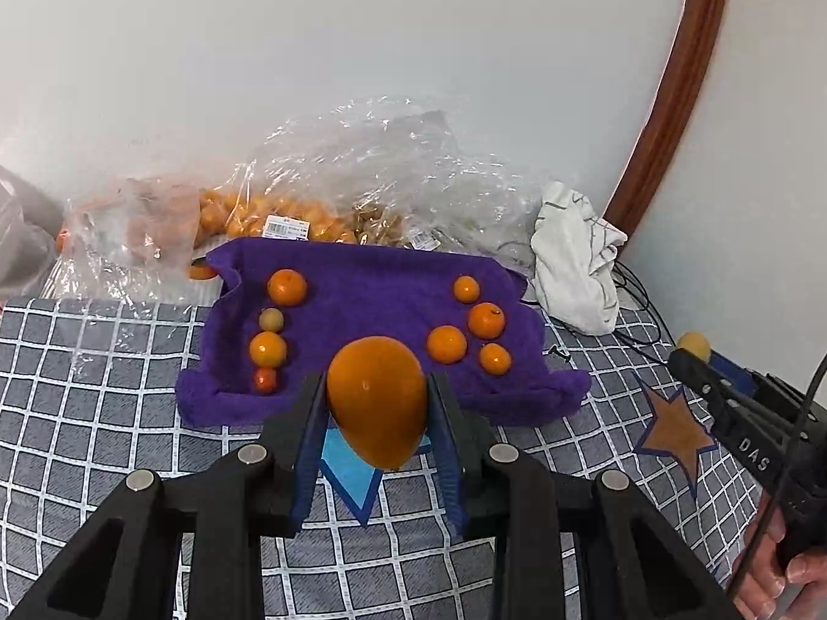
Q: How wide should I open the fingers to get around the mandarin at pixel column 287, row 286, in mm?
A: around 43 millimetres
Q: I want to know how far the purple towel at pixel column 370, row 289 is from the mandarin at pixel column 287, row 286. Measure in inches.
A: around 4.1 inches
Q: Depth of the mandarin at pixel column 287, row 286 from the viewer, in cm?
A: around 38.1 centimetres
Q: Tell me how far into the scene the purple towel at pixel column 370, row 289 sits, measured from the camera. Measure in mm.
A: around 440 millimetres
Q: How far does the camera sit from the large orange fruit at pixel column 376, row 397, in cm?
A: around 10.4 centimetres
